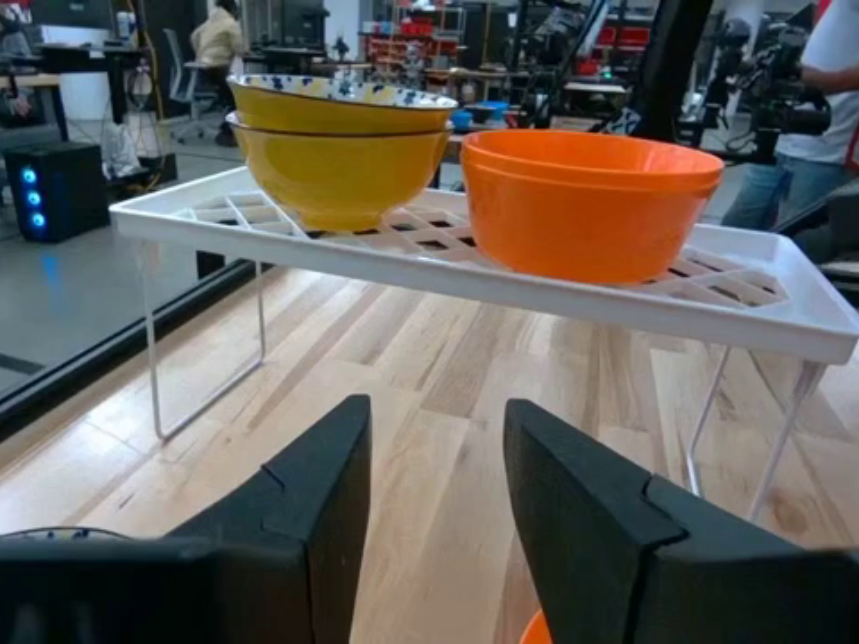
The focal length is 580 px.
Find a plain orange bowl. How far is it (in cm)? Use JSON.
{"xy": [564, 231], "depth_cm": 24.4}
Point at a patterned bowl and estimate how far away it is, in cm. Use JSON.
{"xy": [287, 104], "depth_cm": 26.6}
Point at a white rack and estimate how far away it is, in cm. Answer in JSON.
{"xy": [711, 288], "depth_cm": 27.4}
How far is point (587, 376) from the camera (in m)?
0.48
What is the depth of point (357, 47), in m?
3.70
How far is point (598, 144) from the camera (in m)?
0.32
